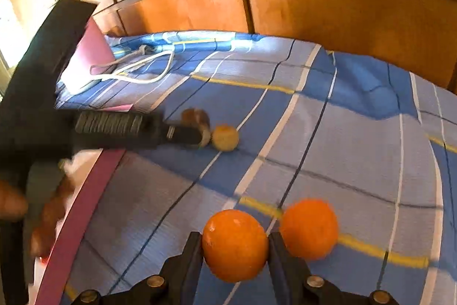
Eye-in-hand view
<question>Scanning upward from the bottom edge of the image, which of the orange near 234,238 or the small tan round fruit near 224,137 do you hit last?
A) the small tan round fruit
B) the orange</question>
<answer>A)</answer>
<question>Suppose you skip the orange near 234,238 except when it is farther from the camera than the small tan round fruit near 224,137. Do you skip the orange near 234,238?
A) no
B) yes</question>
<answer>B)</answer>
